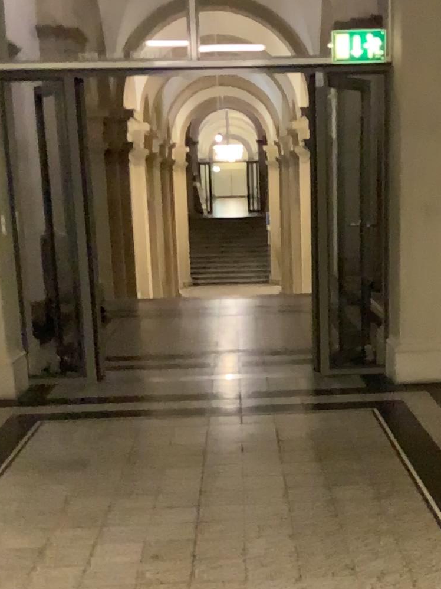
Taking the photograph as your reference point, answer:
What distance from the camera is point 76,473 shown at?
460cm

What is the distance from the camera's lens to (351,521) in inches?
151

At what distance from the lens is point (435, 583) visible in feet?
10.5

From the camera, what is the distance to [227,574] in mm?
3353

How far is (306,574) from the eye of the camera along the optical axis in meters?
3.32

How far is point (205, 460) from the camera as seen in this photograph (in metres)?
4.73
